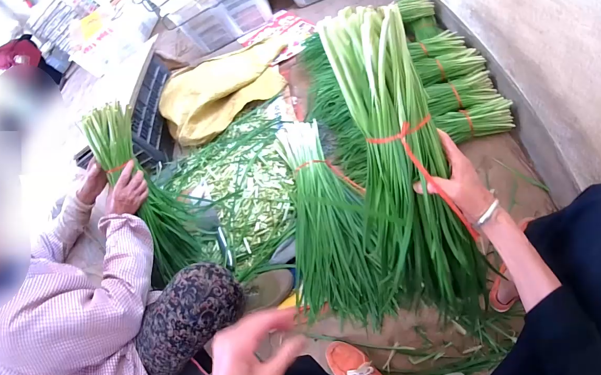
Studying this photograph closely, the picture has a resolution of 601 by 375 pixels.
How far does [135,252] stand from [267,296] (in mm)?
374

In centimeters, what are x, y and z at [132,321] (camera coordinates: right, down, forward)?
(-34.0, 24.9, 53.4)

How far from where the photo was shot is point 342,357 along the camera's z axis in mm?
705

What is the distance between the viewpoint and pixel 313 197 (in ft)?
2.802

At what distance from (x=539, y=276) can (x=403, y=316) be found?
47.2 cm

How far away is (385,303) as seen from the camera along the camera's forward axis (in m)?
0.731

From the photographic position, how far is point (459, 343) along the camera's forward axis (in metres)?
0.630

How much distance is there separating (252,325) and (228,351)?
36 mm

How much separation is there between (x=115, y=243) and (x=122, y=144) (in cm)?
21.4

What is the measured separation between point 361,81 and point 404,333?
2.039 feet

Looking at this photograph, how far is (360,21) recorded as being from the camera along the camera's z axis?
0.299 meters

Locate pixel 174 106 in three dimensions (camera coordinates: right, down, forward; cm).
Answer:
(-47.7, -32.1, 112.9)

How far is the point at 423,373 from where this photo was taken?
631 mm

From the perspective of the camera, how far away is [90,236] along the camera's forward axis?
0.740 m

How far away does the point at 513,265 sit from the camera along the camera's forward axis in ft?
1.073

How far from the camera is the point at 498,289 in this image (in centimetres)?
60.3

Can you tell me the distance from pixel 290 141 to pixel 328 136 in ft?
0.435

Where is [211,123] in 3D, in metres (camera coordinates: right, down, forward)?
(-0.331, -0.244, 1.150)
